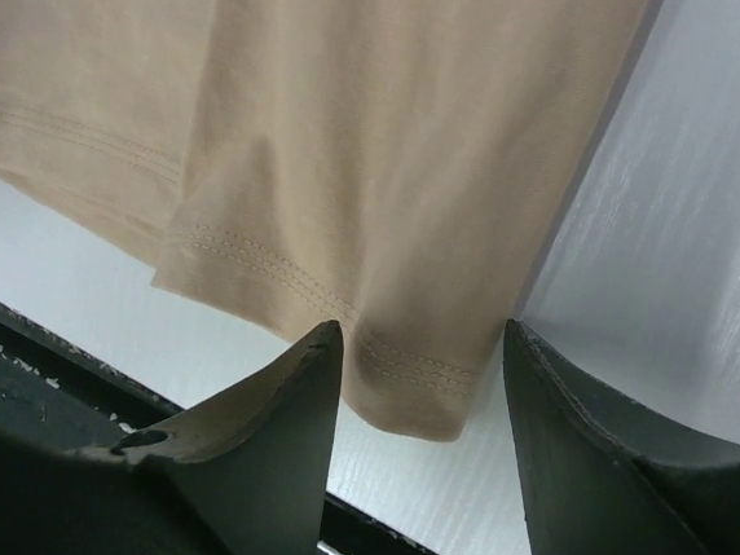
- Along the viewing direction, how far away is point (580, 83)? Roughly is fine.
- Around 13 centimeters.
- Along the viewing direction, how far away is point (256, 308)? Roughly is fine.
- Around 18 centimeters.
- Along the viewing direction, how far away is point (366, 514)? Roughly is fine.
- Around 18 centimeters.
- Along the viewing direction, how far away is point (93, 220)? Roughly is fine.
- Around 21 centimeters.
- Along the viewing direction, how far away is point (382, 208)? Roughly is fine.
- Around 15 centimeters.
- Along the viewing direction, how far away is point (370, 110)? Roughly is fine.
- Around 15 centimeters.
